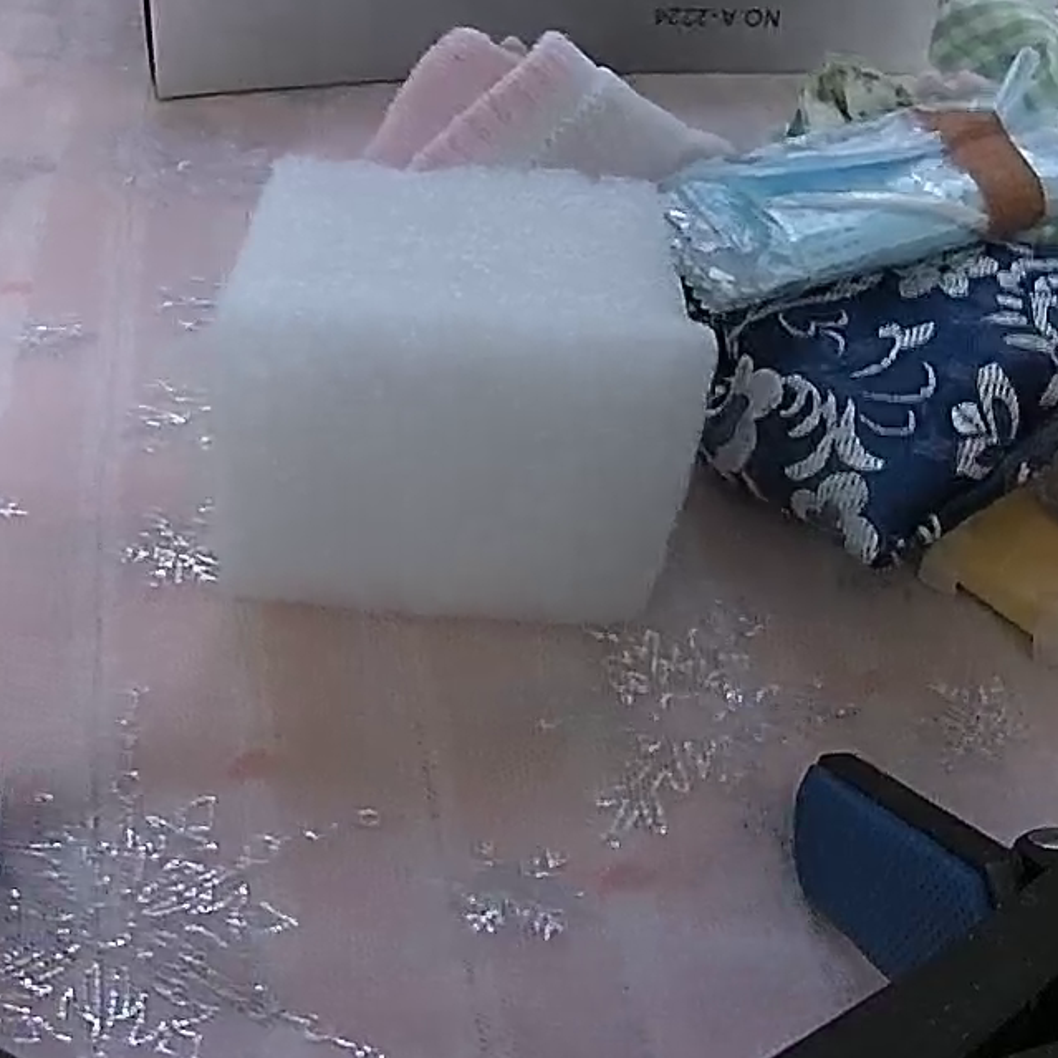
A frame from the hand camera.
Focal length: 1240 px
**If the blue plastic pack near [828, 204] is going to bump into the white foam block near [461, 376] by moving sideways, it has to move which way in the picture, left or right?
a) left
b) right**
a

**If you stuck a marker halfway between the blue plastic pack and the white foam block near [461, 376], which side of the marker would the white foam block near [461, 376] be on, right or left?
a) right
b) left**
b

